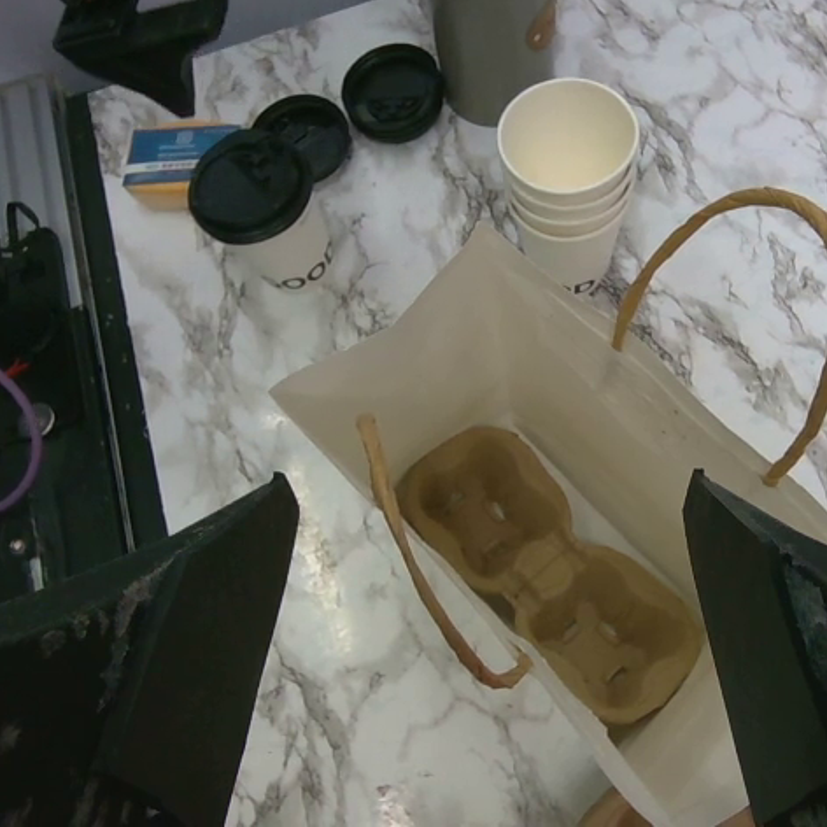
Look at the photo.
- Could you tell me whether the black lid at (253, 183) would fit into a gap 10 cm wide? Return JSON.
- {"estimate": true}
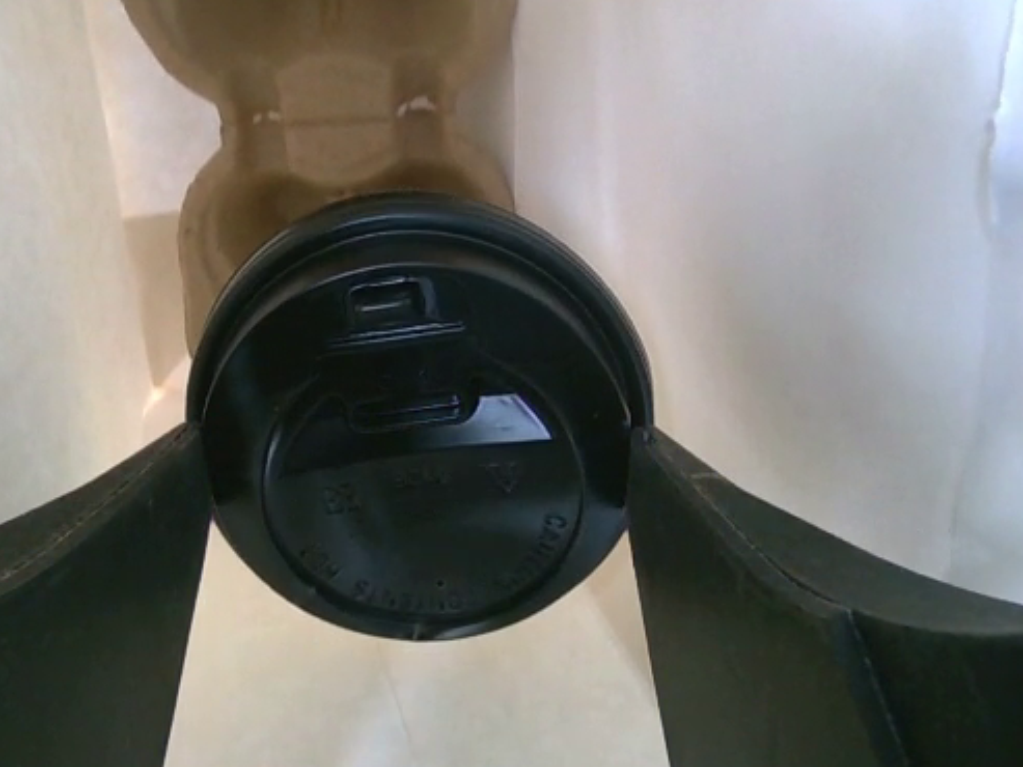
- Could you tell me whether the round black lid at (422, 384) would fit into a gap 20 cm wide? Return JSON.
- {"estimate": true}
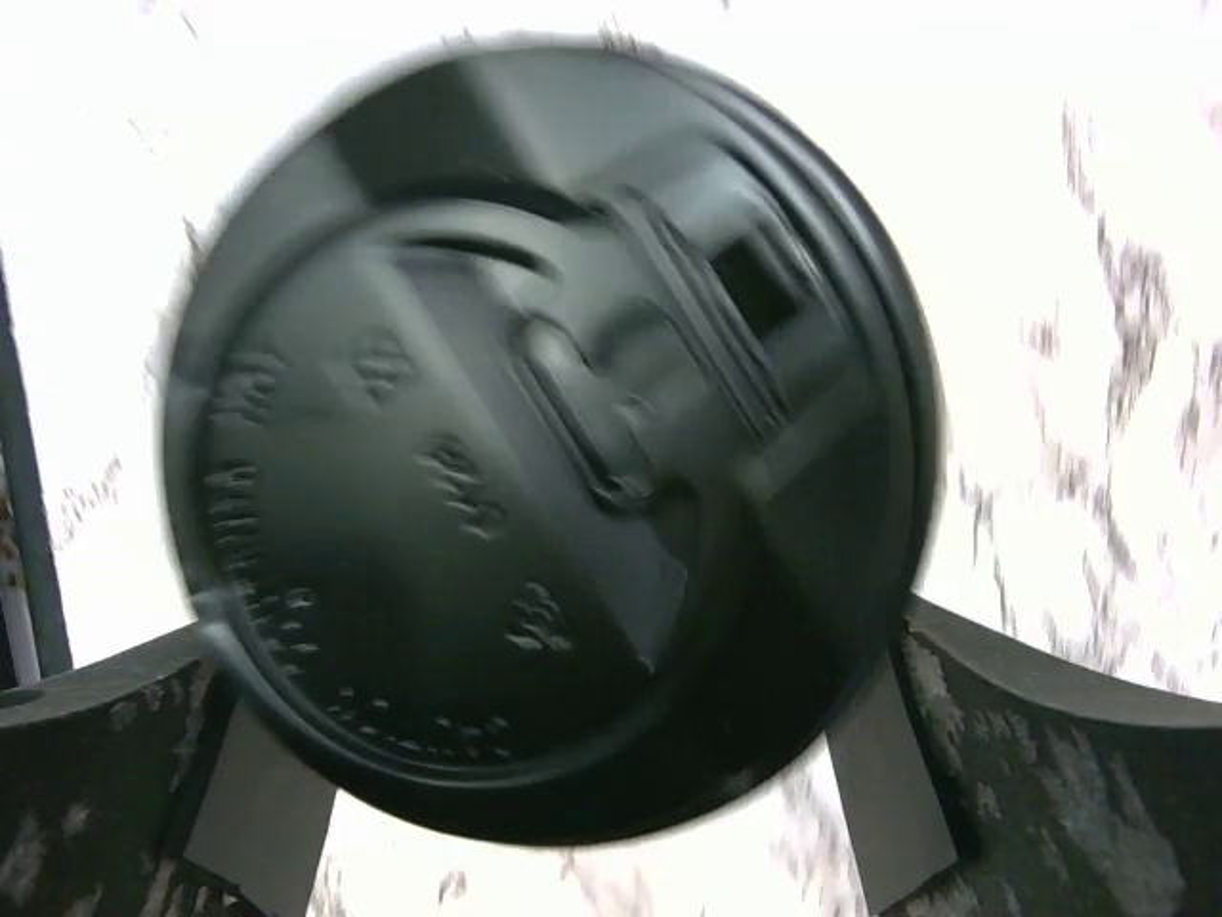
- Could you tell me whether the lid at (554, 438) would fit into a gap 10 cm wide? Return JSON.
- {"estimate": true}
